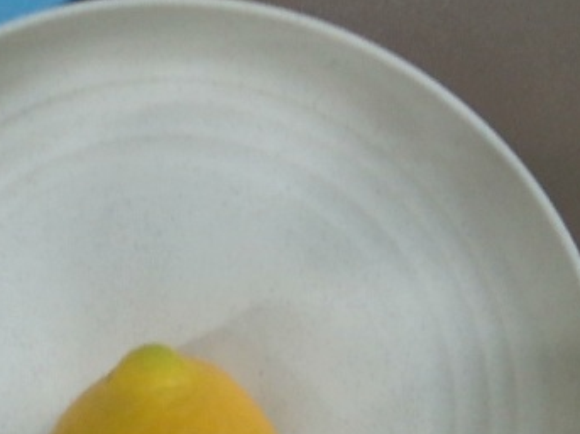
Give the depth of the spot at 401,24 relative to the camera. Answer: 19.5 centimetres
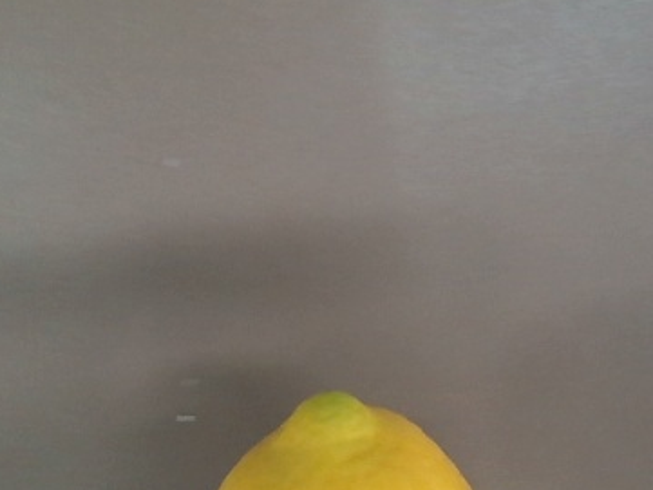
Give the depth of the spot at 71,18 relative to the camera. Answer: 26.0 centimetres
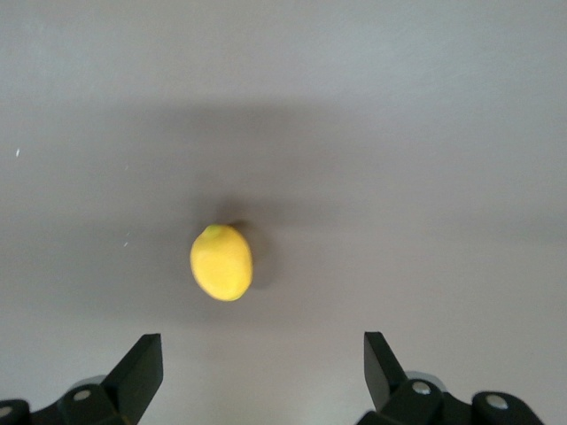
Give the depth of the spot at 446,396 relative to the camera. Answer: 10.4 centimetres
